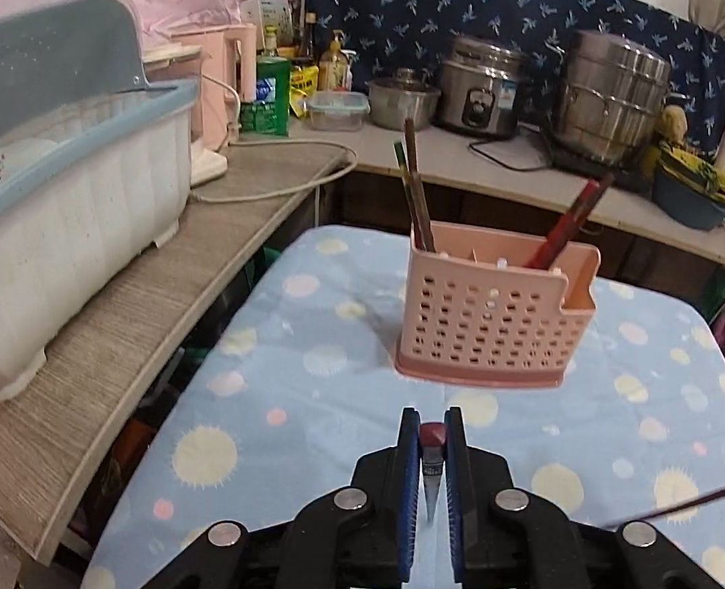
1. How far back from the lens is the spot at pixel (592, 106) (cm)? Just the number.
76.7
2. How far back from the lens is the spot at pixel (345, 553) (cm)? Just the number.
6.6
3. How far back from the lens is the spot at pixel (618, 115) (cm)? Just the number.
74.6
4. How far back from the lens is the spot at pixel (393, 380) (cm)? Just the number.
40.7
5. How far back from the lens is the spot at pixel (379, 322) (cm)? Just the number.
47.3
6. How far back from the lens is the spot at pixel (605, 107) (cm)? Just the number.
74.6
